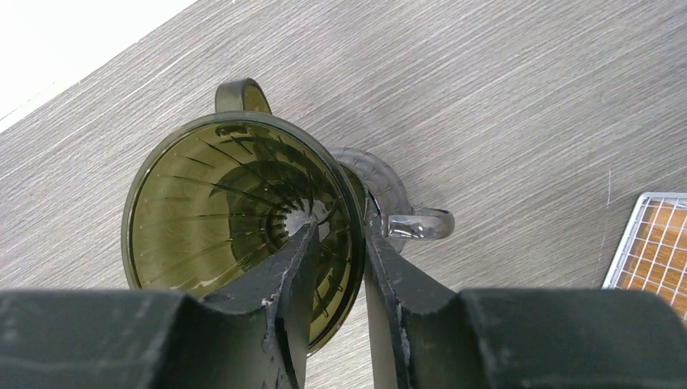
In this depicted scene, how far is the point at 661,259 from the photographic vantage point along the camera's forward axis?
25.6 centimetres

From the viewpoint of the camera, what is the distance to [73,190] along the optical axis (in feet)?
1.16

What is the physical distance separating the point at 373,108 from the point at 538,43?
0.14m

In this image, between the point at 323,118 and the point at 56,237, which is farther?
the point at 56,237

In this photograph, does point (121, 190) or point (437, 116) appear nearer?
point (437, 116)

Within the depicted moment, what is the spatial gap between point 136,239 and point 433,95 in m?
0.24

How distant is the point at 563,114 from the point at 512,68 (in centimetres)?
5.5

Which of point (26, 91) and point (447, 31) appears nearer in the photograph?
point (447, 31)

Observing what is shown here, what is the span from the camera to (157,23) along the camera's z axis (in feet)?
1.09

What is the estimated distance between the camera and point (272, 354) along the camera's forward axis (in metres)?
0.07

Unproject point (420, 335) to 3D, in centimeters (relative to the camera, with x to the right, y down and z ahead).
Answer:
(1.0, 1.9, 4.8)

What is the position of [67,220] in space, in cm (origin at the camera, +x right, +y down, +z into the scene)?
(-28.5, 2.5, 35.5)

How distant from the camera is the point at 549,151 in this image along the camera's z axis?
10.98 inches

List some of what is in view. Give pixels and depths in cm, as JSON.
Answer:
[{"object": "dripper", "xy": [219, 203], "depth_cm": 16.9}]

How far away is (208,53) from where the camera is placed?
1.064 ft

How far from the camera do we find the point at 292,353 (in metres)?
0.09

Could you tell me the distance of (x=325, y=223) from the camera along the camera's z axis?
0.511ft

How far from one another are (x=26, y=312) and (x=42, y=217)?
434 millimetres
